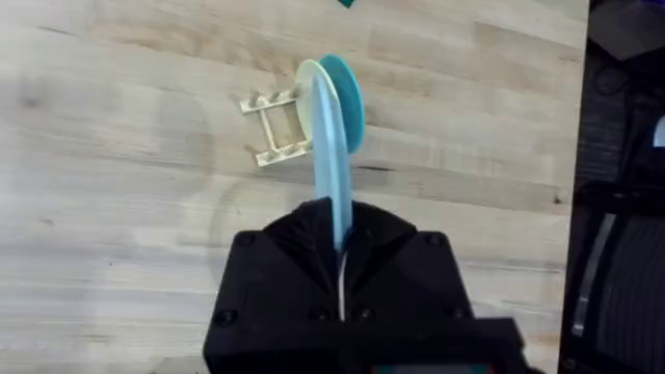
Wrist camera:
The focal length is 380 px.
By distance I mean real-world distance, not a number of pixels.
Input: Based on this photo, what's the distance between the point at <447, 149> and the point at <44, 255>? No need to be exact.
Output: They're about 20 inches apart.
Input: I'd like the distance from the camera to the point at <44, 255>. No need to be exact.
Output: Depth: 16 inches.
Input: the depth at the point at <11, 140>? No need to be exact.
Output: Estimated at 16 inches.
Input: Depth to the point at <591, 154>, please. No need to be exact.
Output: Roughly 72 inches.
Input: Straight-line distance, the point at <430, 209> to the point at <596, 228>? No need to be exact.
Output: It comes to 29 inches.
